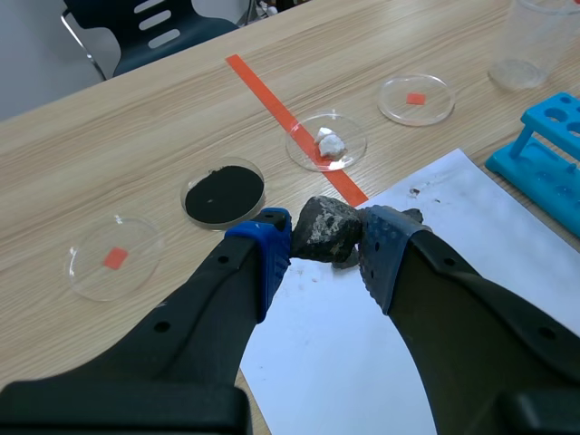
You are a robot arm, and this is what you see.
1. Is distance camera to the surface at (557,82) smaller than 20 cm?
No
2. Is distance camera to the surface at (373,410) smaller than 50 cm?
Yes
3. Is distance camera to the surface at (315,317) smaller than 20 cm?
No
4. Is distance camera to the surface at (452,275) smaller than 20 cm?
Yes
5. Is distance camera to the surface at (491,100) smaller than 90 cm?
Yes
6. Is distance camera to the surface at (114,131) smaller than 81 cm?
Yes
